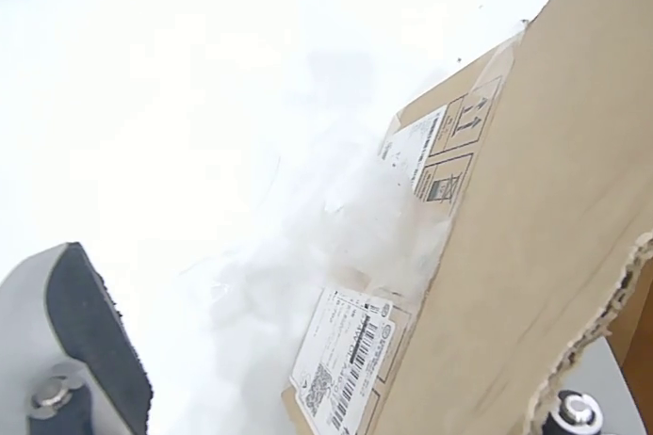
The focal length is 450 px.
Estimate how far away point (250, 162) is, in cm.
32.3
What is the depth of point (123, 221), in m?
0.305
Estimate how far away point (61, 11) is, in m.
0.286
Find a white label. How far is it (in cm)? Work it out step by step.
Location: (351, 329)
Edges: (313, 430), (365, 295)
Size in the image = sqrt((365 - 313)^2 + (430 - 295)^2) = 145 px
True size ≈ 8.0 cm
Distance = focal length * true size / size in the image = 450 * 8.0 / 145 = 24.8 cm
